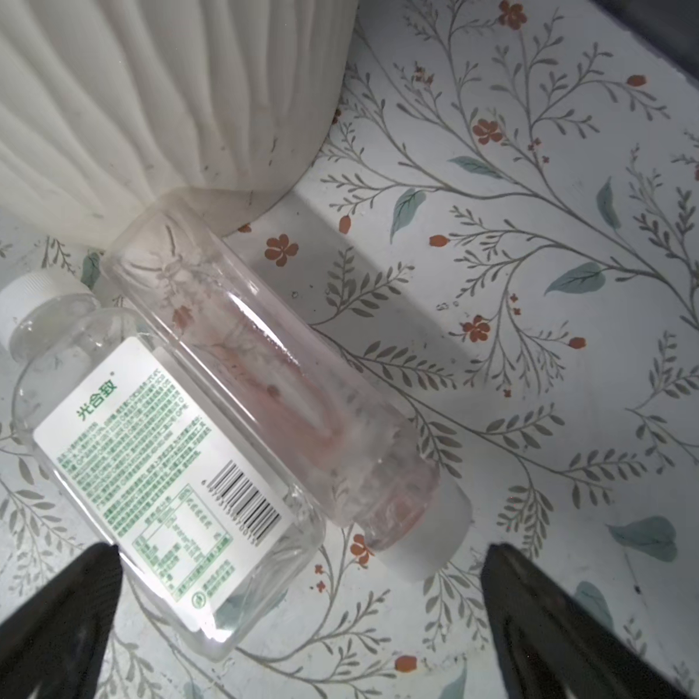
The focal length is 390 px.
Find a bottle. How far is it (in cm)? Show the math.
Position in the image: (212, 522)
Opposite edges: (14, 281), (272, 603)
Size in the image = sqrt((272 - 14)**2 + (603 - 281)**2) = 413 px
Real size ~ 16.0 cm
Distance = focal length * real size / size in the image = 390 * 16.0 / 413 = 15.1 cm
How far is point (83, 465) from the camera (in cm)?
14.7
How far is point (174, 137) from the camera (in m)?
0.124
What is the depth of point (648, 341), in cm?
19.8
